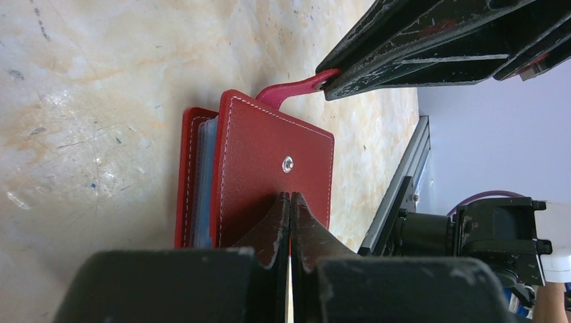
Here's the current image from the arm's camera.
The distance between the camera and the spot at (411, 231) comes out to 35 cm.
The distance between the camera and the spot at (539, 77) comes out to 48 cm.
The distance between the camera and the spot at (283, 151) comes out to 15 cm.
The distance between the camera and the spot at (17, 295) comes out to 8 cm.
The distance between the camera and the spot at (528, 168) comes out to 55 cm.
